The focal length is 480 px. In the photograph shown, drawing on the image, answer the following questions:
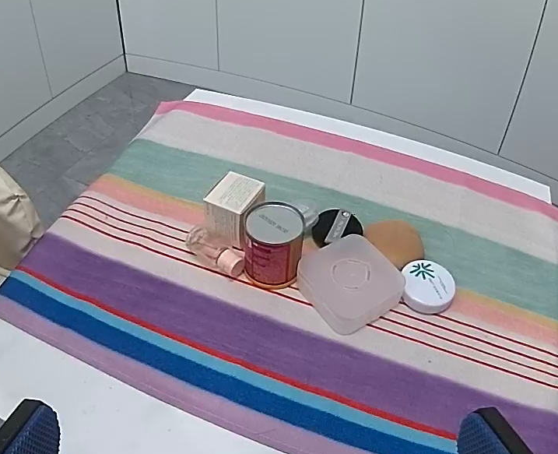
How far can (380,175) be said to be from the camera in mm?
581

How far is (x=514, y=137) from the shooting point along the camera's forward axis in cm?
124.2

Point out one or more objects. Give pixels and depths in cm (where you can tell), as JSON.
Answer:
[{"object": "red can", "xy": [273, 247], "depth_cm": 41.3}, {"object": "white round compact", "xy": [429, 287], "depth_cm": 43.8}, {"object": "striped cloth", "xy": [176, 325], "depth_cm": 41.4}, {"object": "clear glass bottle", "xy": [211, 248]}, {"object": "orange sponge", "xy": [398, 244], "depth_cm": 48.0}, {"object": "translucent pink case", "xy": [349, 283], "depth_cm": 42.8}]

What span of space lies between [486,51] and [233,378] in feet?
3.671

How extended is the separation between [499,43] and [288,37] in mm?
619

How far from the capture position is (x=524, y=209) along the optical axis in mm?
555

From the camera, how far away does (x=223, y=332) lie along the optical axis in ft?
1.352

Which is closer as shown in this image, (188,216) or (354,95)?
(188,216)

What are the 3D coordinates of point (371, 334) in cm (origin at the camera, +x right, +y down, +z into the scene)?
(8.4, 9.5, 41.8)

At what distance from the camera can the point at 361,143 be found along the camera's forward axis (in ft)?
2.066

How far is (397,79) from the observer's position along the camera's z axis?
1.311 m

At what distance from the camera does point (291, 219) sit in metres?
0.434

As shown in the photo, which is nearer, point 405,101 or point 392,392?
point 392,392

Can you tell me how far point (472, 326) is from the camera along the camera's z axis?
0.425 m

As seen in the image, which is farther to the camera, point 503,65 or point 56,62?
point 56,62

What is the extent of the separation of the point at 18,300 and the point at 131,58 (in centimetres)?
150.5

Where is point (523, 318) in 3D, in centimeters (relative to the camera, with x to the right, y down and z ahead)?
(24.9, 8.7, 43.5)

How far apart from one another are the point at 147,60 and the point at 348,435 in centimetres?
164.1
